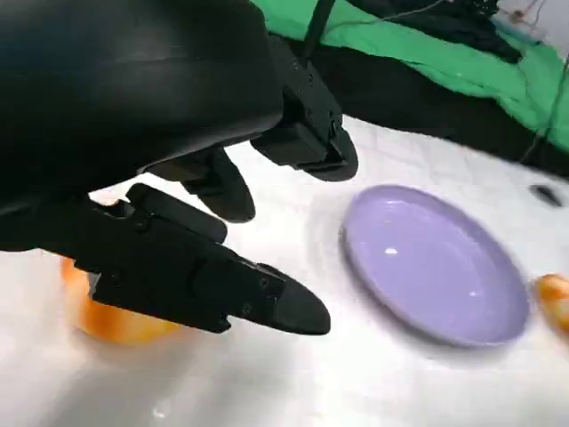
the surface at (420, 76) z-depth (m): 0.570
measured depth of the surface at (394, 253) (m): 0.361
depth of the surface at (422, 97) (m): 0.578
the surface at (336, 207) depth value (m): 0.391
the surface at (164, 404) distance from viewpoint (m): 0.206
